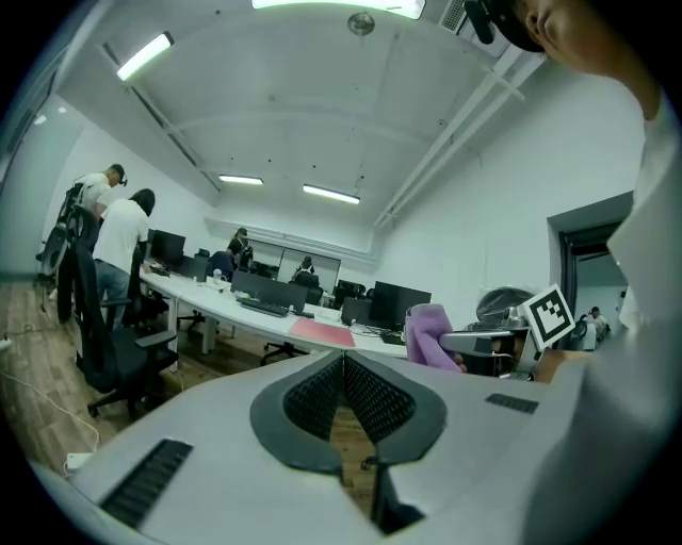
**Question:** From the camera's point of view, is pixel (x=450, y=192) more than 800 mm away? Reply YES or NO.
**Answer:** YES

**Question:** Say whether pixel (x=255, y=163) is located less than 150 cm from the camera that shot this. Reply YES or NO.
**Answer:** NO

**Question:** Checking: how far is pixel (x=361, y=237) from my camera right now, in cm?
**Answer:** 439.6 cm.

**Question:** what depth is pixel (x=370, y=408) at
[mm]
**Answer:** I'd estimate 74 mm.

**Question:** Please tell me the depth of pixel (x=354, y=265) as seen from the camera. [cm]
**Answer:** Pixel (x=354, y=265) sits about 469.7 cm away.

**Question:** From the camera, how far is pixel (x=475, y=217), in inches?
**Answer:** Maybe 51.4 in.

